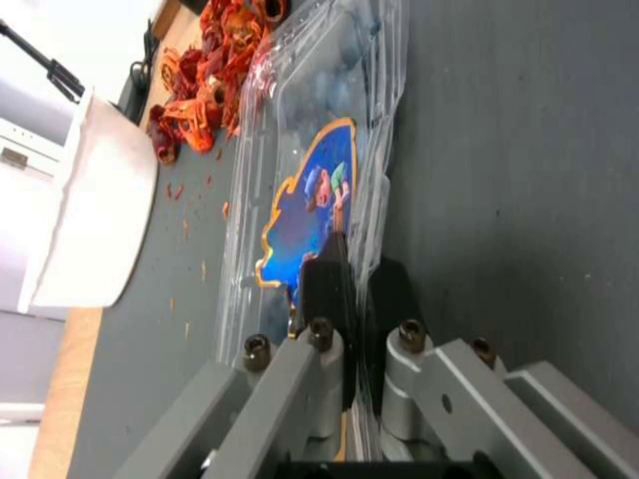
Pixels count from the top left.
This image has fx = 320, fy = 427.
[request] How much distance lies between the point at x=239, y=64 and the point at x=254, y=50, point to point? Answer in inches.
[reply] Approx. 0.6 in.
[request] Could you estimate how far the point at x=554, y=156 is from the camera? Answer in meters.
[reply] Approx. 0.103 m.
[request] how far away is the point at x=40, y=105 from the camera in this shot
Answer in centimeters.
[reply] Approx. 86.6 cm.
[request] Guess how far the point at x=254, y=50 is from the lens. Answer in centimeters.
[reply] Approx. 25.0 cm.
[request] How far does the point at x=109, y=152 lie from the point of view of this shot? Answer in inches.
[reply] Approx. 14.5 in.
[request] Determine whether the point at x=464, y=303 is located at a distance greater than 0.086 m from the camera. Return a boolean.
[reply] True
